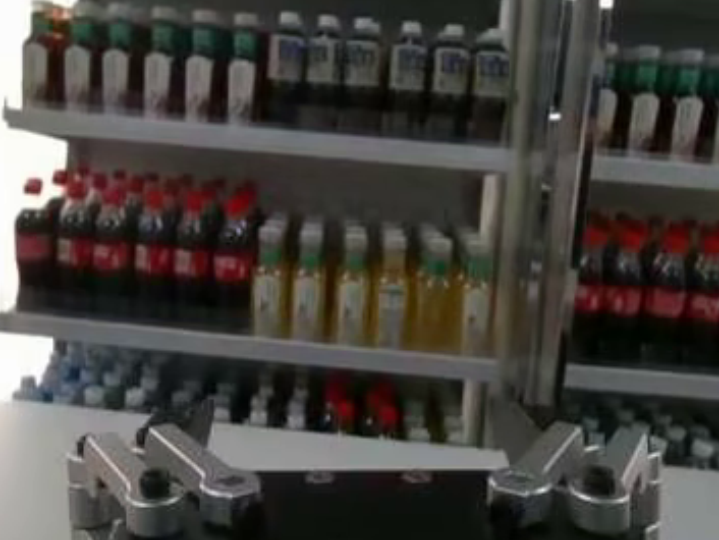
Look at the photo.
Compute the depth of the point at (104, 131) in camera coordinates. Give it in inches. 44.6
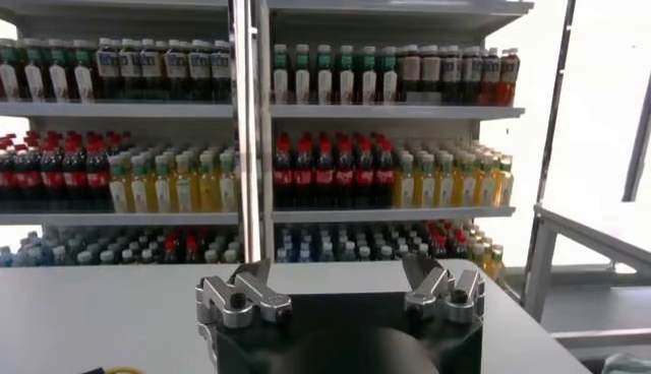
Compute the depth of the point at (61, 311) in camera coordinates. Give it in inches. 19.1
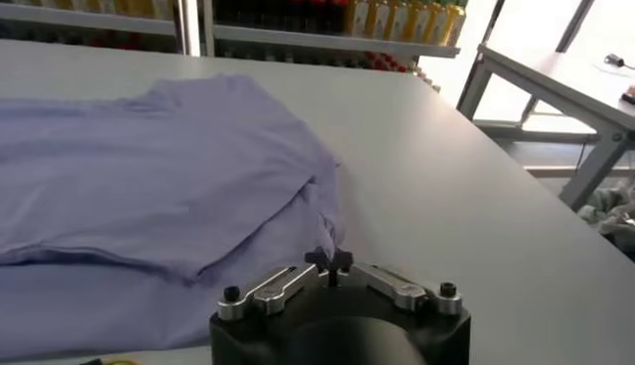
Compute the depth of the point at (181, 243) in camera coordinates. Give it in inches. 9.6
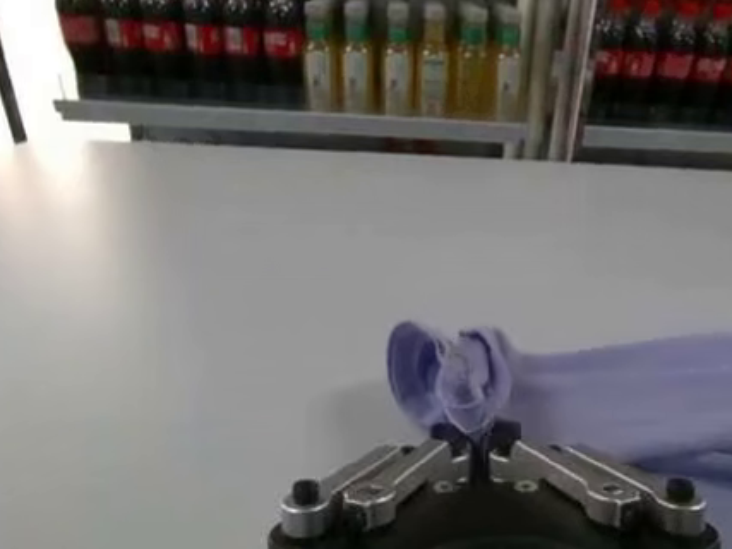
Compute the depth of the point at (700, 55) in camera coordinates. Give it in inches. 40.9
